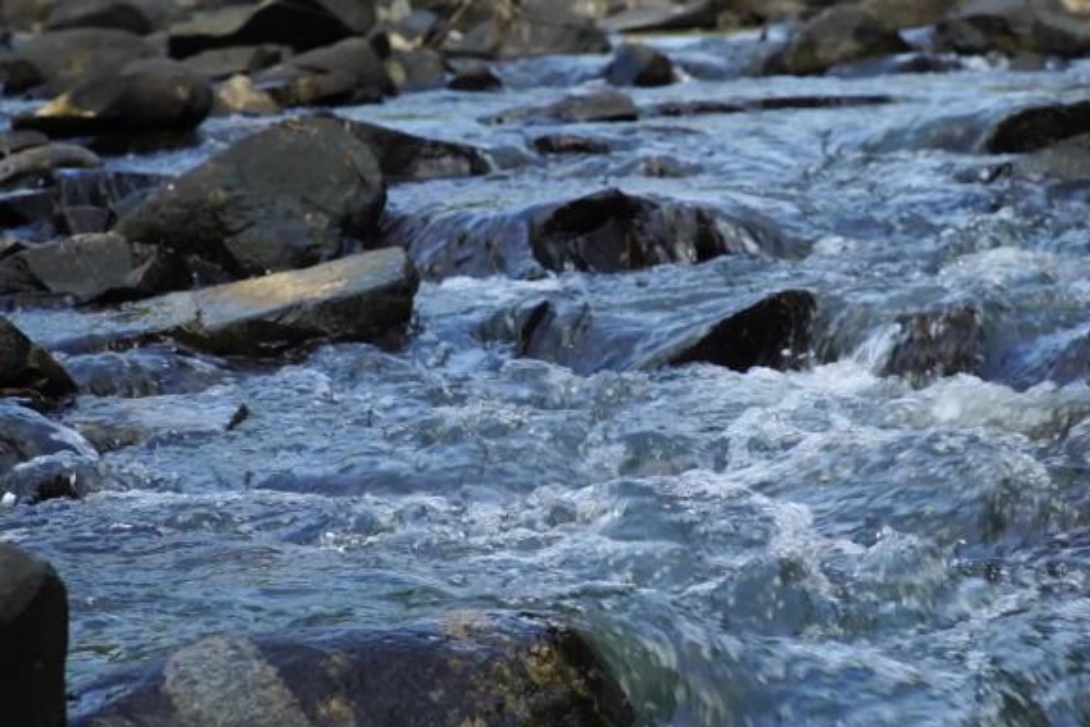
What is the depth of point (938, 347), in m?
6.500
